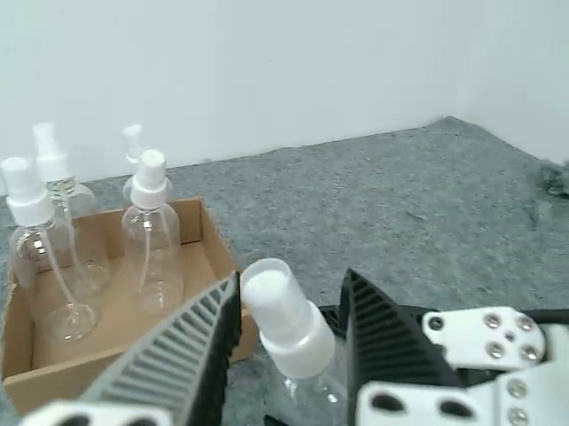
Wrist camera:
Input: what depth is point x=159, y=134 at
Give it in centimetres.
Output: Approximately 51.1 centimetres.
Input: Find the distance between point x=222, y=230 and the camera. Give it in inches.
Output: Around 17.4 inches.
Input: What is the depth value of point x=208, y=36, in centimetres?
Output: Approximately 47.4 centimetres.
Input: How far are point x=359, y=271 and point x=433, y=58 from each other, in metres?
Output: It's about 0.442 metres.
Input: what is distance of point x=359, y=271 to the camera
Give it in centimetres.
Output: I'd estimate 40.8 centimetres.
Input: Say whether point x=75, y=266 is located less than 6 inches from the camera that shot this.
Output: no
